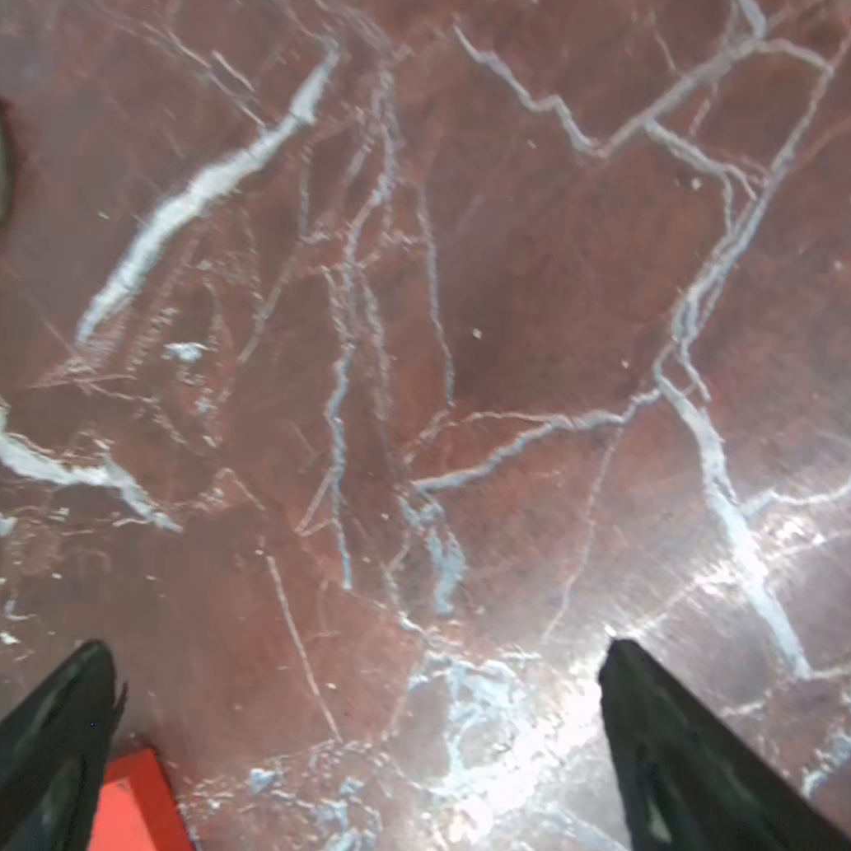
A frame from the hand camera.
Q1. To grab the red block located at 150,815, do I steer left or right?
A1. left

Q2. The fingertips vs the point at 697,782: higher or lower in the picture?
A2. higher

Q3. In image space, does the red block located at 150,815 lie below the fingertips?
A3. yes

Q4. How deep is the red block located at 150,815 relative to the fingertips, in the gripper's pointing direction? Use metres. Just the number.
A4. 0.043

